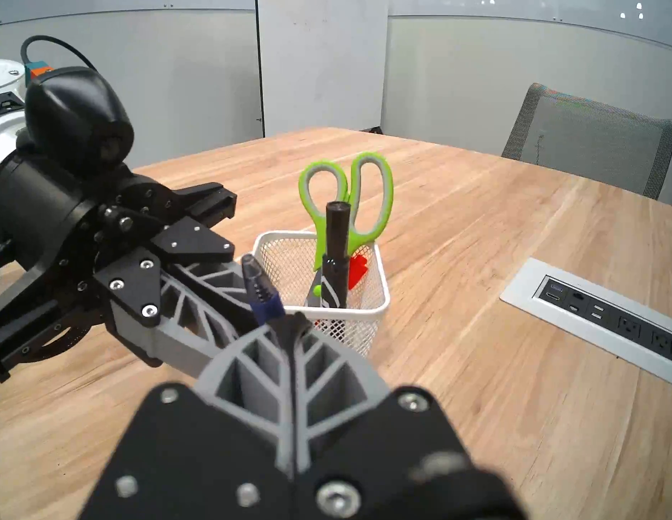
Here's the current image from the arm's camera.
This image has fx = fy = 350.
Measured from the camera, the farther of the spot at 349,504 and the spot at 352,57 is the spot at 352,57.
The scene depth at the spot at 79,146 is 4.3 inches.
The spot at 391,118 is at a depth of 116.0 inches.
